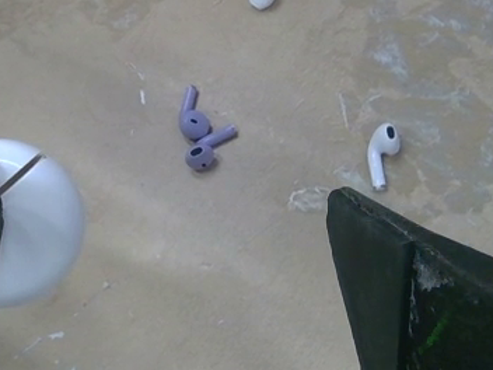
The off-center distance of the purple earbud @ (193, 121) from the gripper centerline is 16mm to the right.
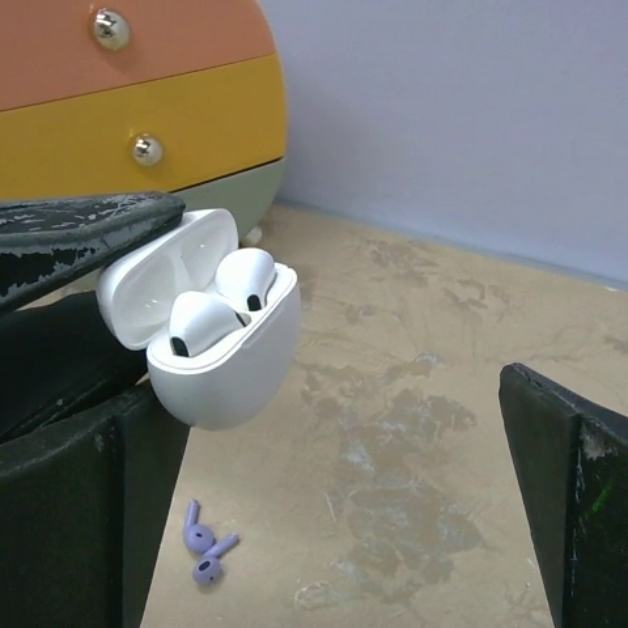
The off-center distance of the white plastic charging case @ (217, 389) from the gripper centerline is 28mm to the left.
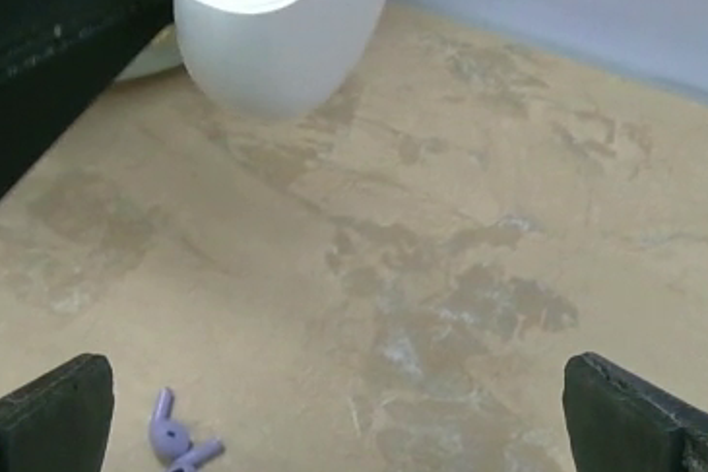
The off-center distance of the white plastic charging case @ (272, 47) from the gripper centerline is 10mm to the left.
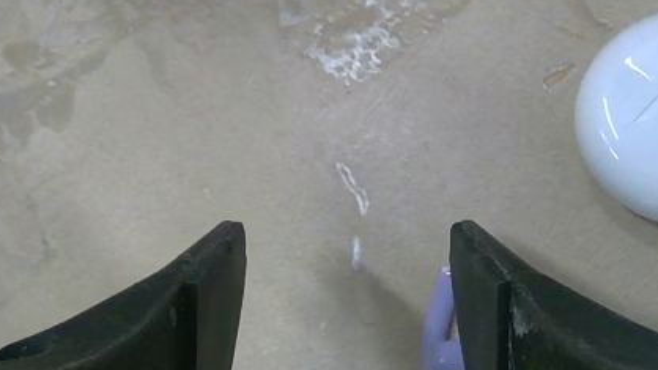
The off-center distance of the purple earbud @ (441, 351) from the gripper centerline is 24mm to the right.
